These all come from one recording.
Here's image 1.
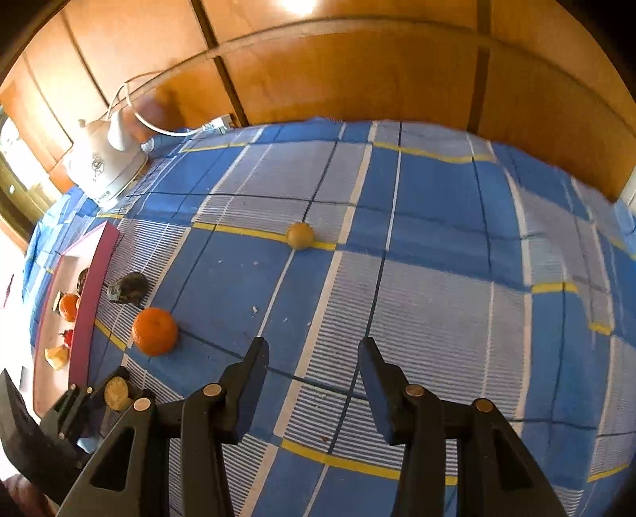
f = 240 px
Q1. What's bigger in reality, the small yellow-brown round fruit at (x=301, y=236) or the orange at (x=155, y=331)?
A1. The orange.

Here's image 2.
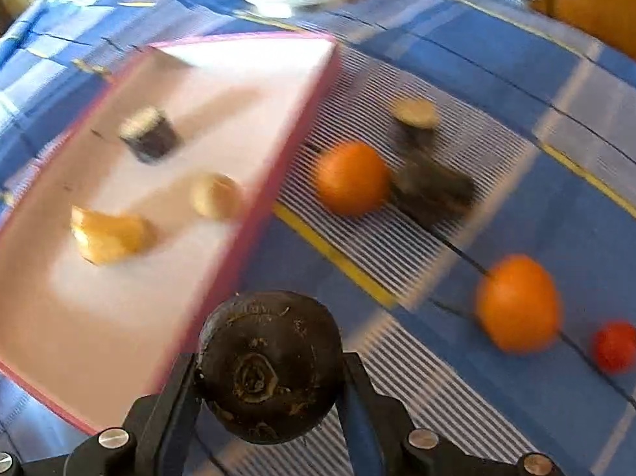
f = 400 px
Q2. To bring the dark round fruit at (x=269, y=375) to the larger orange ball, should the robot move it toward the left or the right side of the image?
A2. Right.

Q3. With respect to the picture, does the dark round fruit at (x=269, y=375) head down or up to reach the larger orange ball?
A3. Up.

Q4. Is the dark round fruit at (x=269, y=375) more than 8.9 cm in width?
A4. No.

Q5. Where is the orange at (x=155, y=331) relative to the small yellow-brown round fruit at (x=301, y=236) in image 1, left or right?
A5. Left.

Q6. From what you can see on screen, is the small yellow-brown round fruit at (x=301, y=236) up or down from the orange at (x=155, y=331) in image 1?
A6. Up.

